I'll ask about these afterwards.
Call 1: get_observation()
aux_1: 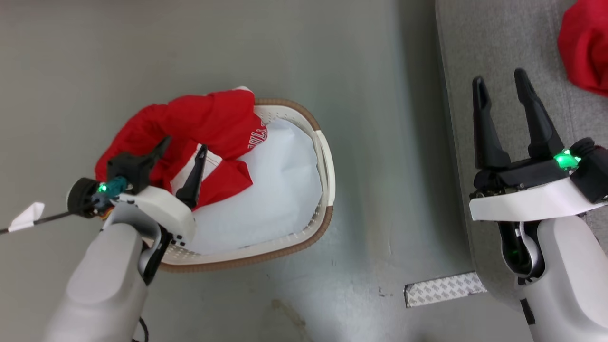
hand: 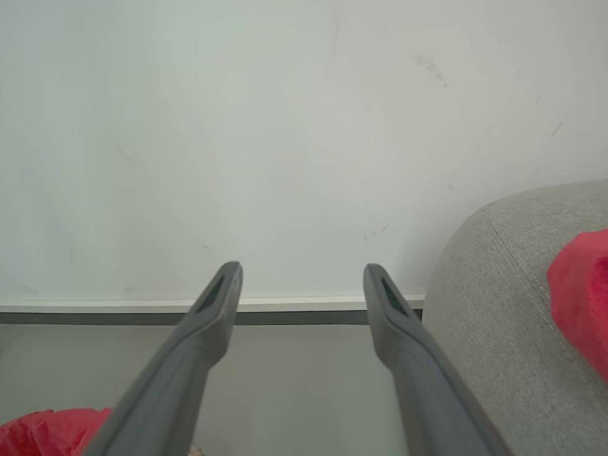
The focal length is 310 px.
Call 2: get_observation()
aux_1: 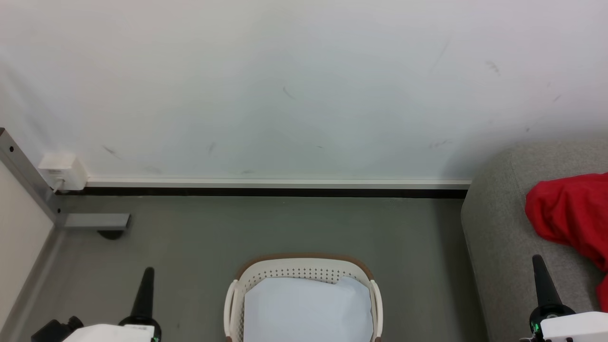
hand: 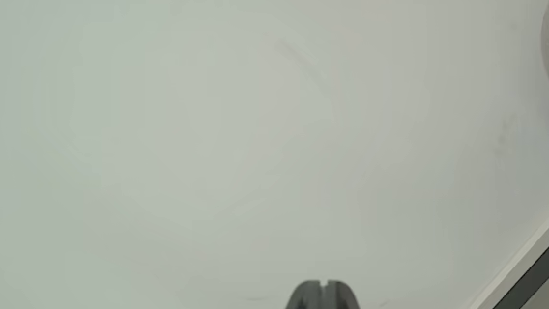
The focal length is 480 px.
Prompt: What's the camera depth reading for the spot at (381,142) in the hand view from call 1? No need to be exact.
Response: 41 centimetres.

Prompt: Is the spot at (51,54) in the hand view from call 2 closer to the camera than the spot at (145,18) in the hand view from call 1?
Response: No.

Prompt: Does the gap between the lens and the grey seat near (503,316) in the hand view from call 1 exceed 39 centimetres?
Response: No.

